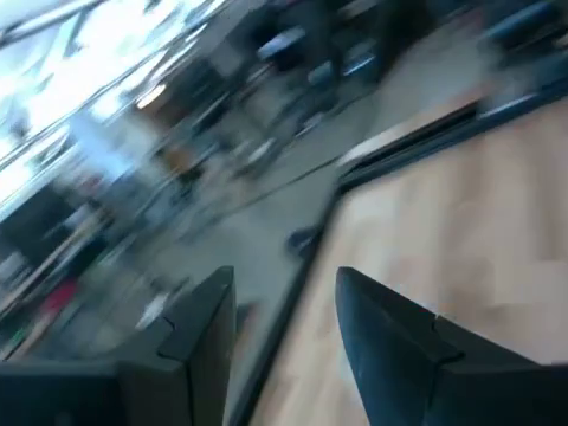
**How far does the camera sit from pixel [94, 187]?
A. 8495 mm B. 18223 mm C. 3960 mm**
C

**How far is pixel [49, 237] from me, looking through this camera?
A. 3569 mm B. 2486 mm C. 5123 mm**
A

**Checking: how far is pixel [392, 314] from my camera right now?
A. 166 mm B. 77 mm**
B

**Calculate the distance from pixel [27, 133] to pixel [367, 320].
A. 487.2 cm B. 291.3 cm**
A

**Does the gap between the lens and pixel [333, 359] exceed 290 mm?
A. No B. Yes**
B

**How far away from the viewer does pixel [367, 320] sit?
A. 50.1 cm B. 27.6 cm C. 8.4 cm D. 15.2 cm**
C

